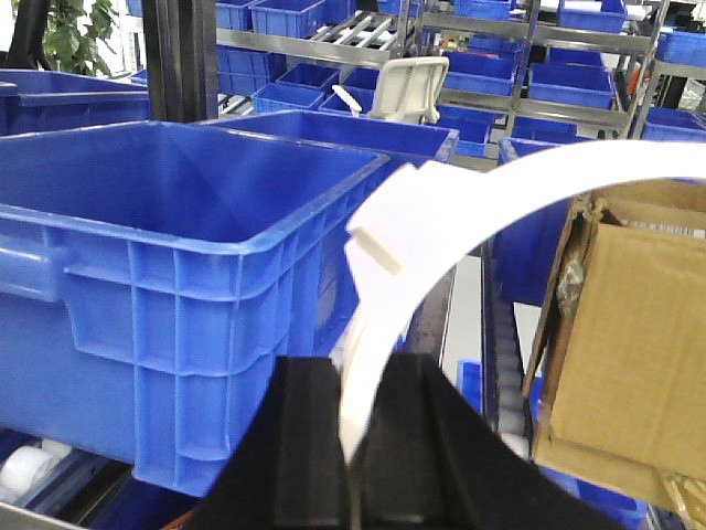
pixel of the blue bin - (199, 288)
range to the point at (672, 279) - 12.9in
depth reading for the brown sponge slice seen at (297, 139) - brown sponge slice not visible
